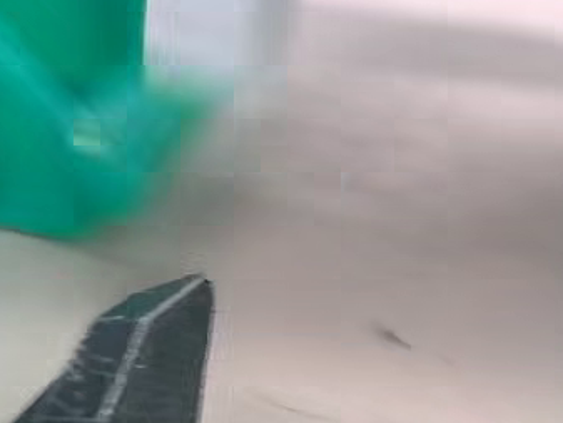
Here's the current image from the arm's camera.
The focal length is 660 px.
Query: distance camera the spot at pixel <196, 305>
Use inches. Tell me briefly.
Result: Roughly 3.7 inches from the viewpoint.
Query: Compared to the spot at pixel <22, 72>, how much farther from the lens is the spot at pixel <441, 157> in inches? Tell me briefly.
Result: Close to 3.4 inches.
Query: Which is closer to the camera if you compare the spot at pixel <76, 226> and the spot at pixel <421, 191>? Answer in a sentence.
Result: The spot at pixel <76, 226> is nearer.
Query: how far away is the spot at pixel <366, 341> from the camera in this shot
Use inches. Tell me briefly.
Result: Around 6.7 inches.
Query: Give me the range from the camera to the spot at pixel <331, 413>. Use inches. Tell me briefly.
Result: Estimated at 5.9 inches.
